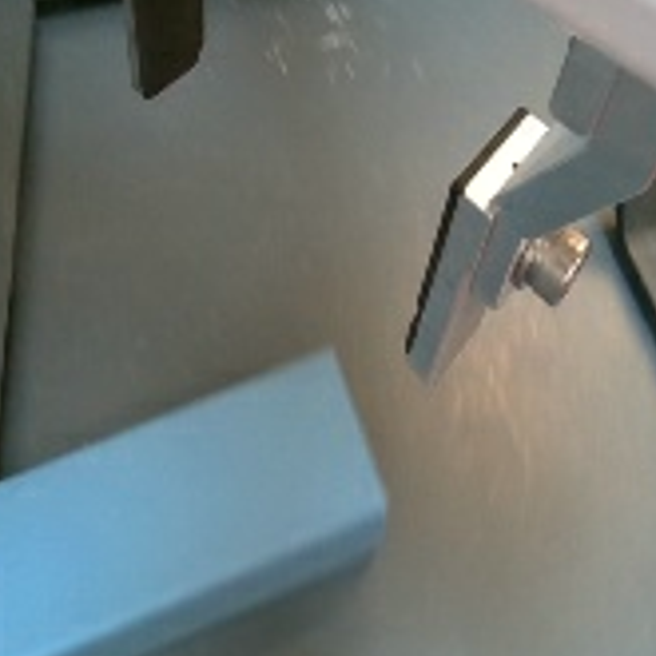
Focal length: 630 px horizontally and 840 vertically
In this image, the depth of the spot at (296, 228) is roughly 22.4cm.
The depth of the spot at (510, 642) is 16.8cm.
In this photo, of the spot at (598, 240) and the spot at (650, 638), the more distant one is the spot at (598, 240).
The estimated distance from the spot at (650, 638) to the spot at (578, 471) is 3.6cm.
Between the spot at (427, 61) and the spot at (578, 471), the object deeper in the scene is the spot at (427, 61).
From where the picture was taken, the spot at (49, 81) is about 25.3cm away.
